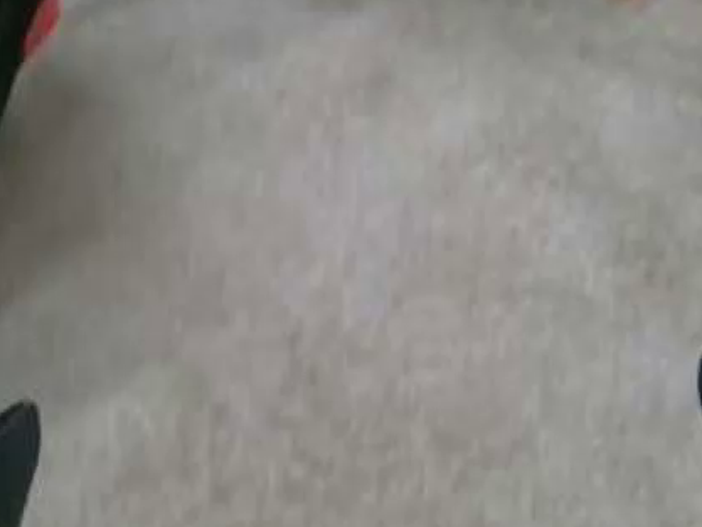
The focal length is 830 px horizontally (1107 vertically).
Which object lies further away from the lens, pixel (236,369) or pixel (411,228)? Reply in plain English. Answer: Seen from the camera, of pixel (236,369) and pixel (411,228) the further one is pixel (411,228).
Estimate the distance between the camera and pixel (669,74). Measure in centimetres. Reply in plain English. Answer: The distance between the lens and pixel (669,74) is 62.7 centimetres.
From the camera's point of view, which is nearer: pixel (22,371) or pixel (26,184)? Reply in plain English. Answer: Out of pixel (22,371) and pixel (26,184), closest to the camera is pixel (22,371).
